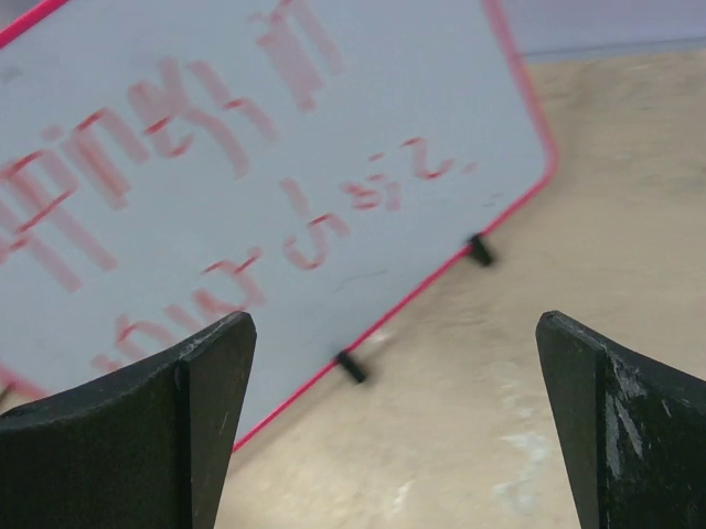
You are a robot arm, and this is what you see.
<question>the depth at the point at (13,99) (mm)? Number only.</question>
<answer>274</answer>
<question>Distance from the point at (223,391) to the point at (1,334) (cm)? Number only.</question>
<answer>25.8</answer>
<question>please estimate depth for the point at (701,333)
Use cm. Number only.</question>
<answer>32.7</answer>
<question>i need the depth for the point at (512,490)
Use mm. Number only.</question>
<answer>324</answer>
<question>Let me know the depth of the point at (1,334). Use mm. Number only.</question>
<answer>313</answer>
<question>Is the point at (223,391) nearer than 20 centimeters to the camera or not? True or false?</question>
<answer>true</answer>
